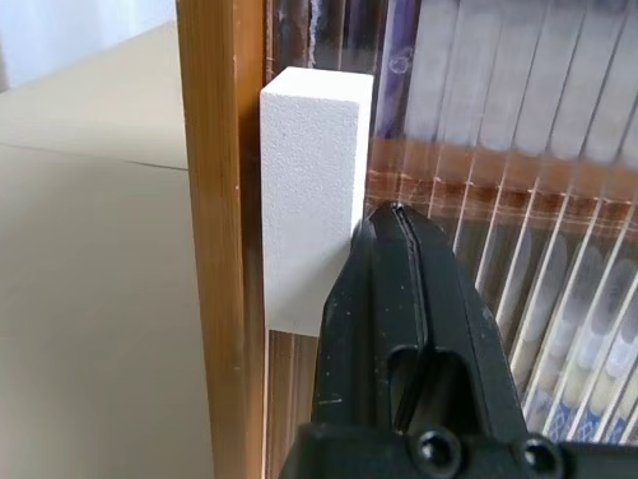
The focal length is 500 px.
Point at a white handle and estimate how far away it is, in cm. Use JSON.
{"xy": [315, 198], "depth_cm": 9.2}
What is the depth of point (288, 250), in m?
0.10
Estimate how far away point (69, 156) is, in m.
0.36
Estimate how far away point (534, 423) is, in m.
0.12
